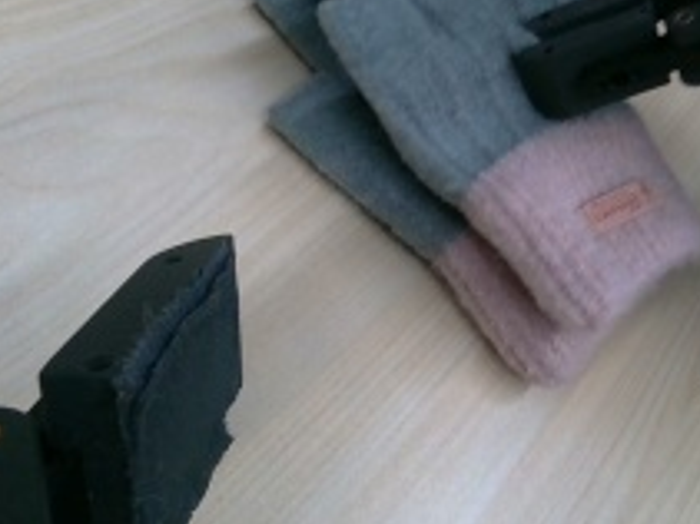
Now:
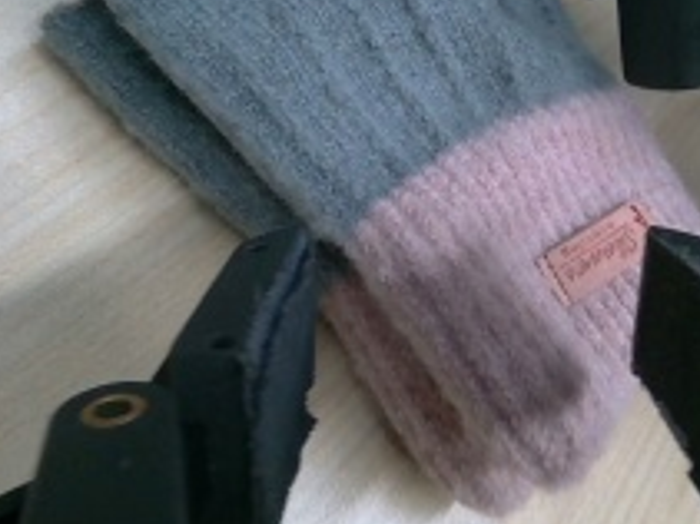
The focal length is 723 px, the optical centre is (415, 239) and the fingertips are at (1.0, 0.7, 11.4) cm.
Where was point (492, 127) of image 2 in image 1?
[548, 129]
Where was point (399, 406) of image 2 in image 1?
[491, 318]
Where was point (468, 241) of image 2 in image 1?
[535, 193]
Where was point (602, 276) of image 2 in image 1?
[617, 221]
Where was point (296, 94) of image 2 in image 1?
[437, 116]
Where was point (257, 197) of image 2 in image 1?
[400, 193]
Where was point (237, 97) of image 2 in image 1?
[407, 119]
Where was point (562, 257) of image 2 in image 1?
[592, 208]
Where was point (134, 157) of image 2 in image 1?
[320, 186]
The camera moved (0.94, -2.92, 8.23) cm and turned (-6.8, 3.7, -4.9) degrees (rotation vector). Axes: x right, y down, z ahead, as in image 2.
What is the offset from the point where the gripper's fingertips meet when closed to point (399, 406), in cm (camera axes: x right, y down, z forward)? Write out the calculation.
In image 1: (491, 318)
Lens distortion: small
Corrected for the turn = (491, 318) rotated by (6.8, -3.7, 4.9) degrees = (440, 236)
Disparity in y = 236 − 406 = -170 px
Pixels from centre = 236 − 239 = -3 px
Depth = (focal length × move down − pixels from centre × move ahead) / disparity = (723 × (-2.92) − (-3) × 8.23) / (-170) = (-2111.16 − (-24.69)) / (-170) = -2086.47 / (-170) = 12.3 cm
Right of the camera = (x − centre x) × depth / focal length = (399 − 415) × 12.3 / 723 = -0.3 cm
Down from the camera = (y − centre y) × depth / focal length = (406 − 239) × 12.3 / 723 = 2.8 cm
Offset = (right, down, depth) − fingertips = (-0.3, 2.8, 12.3) − (1.0, 0.7, 11.4) = (-1.3, 2.1, 0.9) cm
Would the fingertips close on that exact spot? no
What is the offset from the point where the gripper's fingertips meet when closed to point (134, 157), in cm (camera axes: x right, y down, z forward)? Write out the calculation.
In image 1: (320, 186)
Lens distortion: small
Corrected for the turn = (320, 186) rotated by (6.8, -3.7, 4.9) degrees = (279, 87)
Disparity in x = 279 − 134 = 145 px
Pixels from centre = 279 − 415 = -136 px
Depth = (focal length × move right − pixels from centre × move ahead) / disparity = (723 × 0.94 − (-136) × 8.23) / 145 = (679.62 − (-1119.28)) / 145 = 1798.9 / 145 = 12.4 cm
Right of the camera = (x − centre x) × depth / focal length = (134 − 415) × 12.4 / 723 = -4.8 cm
Down from the camera = (y − centre y) × depth / focal length = (157 − 239) × 12.4 / 723 = -1.4 cm
Offset = (right, down, depth) − fingertips = (-4.8, -1.4, 12.4) − (1.0, 0.7, 11.4) = (-5.8, -2.1, 1.0) cm
Would the fingertips close on that exact spot? no
